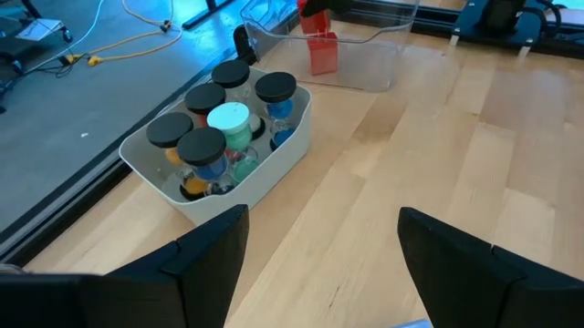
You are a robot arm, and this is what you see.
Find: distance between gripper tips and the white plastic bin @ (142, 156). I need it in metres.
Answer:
Approx. 0.301 m
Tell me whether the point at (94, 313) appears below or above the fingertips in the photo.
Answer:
Below
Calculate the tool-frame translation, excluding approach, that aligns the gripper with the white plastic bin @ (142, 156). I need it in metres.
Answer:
Left by 0.188 m, down by 0.050 m
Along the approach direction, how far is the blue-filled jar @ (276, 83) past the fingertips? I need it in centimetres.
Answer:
Approx. 24.4 cm
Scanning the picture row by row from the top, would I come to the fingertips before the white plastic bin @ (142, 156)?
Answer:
No
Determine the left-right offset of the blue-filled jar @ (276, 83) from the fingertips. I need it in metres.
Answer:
Left by 0.031 m
